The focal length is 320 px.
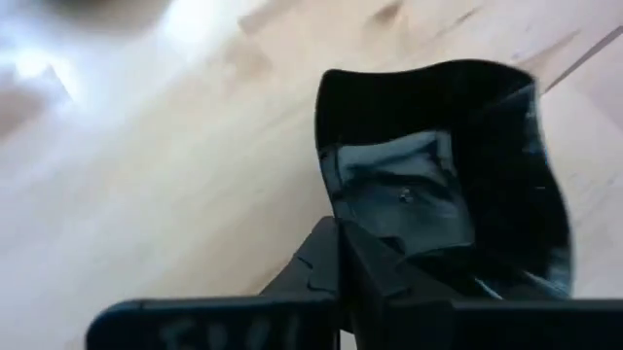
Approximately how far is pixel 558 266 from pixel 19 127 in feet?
0.813

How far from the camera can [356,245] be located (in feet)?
0.276

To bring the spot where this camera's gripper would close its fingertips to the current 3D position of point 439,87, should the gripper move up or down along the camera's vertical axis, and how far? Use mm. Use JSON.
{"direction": "up", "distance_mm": 51}

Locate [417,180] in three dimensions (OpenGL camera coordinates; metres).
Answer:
(0.039, -0.001, -0.119)

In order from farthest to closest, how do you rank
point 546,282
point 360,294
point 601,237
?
point 601,237
point 546,282
point 360,294

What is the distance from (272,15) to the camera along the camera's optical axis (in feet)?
0.556

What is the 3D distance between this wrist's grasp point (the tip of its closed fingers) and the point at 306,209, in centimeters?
4.0

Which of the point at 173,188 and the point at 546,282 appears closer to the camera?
the point at 546,282

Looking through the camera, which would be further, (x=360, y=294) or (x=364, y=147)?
(x=364, y=147)

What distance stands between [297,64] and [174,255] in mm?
111

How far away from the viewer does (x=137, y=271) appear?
0.474ft

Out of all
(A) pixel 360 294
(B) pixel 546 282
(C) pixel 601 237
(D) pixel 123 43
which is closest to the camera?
(A) pixel 360 294

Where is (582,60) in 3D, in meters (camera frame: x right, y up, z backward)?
(0.133, 0.058, -0.155)

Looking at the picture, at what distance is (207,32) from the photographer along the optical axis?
0.555 feet

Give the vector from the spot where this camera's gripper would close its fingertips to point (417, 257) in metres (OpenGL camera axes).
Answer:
(0.026, -0.009, 0.000)

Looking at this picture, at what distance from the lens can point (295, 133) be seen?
154 mm

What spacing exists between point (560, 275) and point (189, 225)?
0.146 meters

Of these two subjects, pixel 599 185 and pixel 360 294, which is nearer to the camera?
pixel 360 294

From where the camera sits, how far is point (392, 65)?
160 millimetres

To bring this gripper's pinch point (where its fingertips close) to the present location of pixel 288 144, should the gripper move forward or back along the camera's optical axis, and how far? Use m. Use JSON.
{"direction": "forward", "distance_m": 0.044}

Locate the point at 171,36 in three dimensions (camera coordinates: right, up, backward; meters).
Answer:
(-0.077, 0.077, -0.170)

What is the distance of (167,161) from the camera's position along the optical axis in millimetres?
155

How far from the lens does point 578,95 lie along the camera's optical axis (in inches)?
5.94

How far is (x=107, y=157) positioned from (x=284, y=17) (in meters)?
0.117

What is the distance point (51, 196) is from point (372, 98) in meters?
0.161

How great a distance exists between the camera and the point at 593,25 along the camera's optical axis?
0.158 metres
